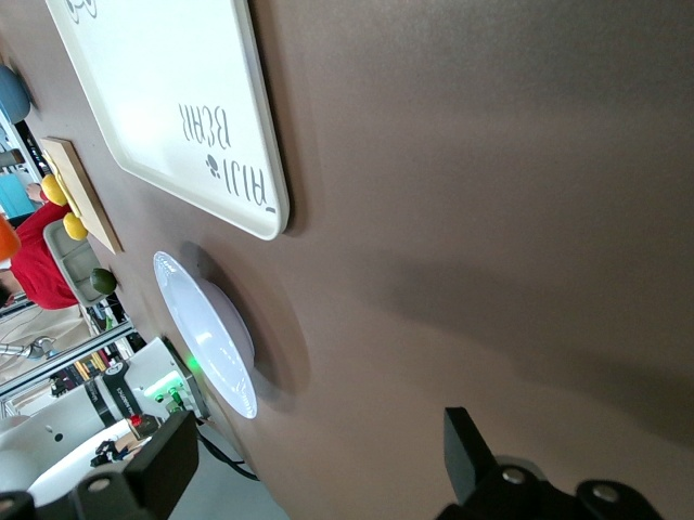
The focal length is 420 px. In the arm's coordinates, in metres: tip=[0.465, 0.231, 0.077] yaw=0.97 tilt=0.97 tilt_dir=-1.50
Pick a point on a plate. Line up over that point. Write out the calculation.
Plate: pixel (206, 335)
Spot straight below the gripper: (447, 317)
Gap right in the image: about -0.330 m
Gap up in the image: about -0.263 m
Image right, in the arm's axes = (cos(yaw), sin(yaw)) = (cos(0.97), sin(0.97)) = (0.565, 0.825)
Image up, in the arm's axes = (-sin(yaw), cos(yaw)) = (-0.825, 0.565)
Move = gap right * image right + gap up * image up = -0.330 * (0.565, 0.825) + (-0.263) * (-0.825, 0.565) = (0.031, -0.421) m
Goal = tip + move = (0.465, 0.231) + (0.031, -0.421) = (0.496, -0.190) m
Distance to move = sqrt(0.031^2 + (-0.421)^2) = 0.422 m
Lined up to begin with (within 0.02 m)? 0.422 >= 0.02, so no
